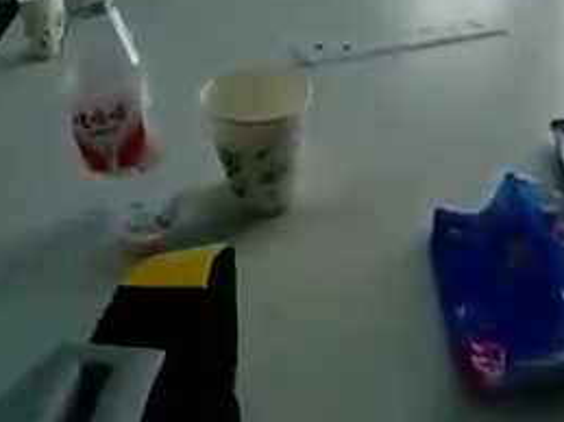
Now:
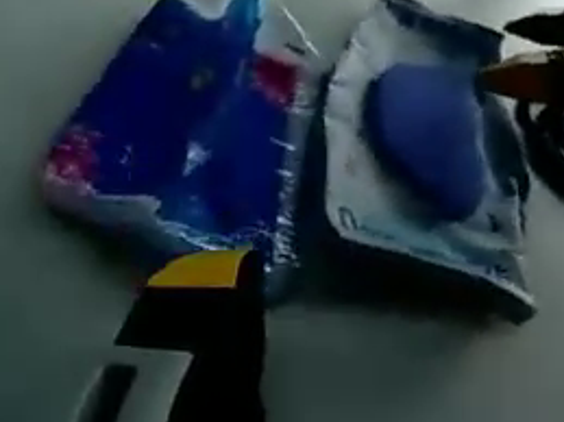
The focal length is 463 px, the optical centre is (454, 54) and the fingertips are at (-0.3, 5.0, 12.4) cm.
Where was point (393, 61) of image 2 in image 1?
out of view
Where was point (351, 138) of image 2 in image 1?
out of view
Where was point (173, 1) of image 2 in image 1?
[443, 213]
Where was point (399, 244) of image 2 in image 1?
out of view
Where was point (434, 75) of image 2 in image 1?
out of view
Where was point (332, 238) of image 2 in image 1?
out of view
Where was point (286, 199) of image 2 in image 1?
out of view
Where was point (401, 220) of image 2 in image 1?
out of view
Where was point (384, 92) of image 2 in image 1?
out of view
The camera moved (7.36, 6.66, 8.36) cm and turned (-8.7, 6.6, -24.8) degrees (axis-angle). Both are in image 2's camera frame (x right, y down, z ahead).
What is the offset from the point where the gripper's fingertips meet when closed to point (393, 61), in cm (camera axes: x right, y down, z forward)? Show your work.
Match in image 1: out of view, so can't triangulate
Depth ≈ 28.0 cm
Right of the camera = (x − centre x) × depth ÷ focal length = (393 − 454) × 28.0 ÷ 463 = -3.7 cm
Down from the camera = (y − centre y) × depth ÷ focal length = (61 − 54) × 28.0 ÷ 463 = 0.4 cm
Offset = (right, down, depth) − fingertips = (-3.7, 0.4, 28.0) − (-0.3, 5.0, 12.4) = (-3.4, -4.6, 15.6) cm
Between the fingers? no
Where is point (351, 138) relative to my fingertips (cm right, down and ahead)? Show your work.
Match in image 1: out of view, so can't triangulate
Depth ≈ 21.1 cm
Right of the camera ≈ -4.9 cm
Down from the camera ≈ 3.9 cm
Offset = (right, down, depth) − fingertips = (-4.9, 3.9, 21.1) − (-0.3, 5.0, 12.4) = (-4.6, -1.1, 8.7) cm
Between the fingers? no
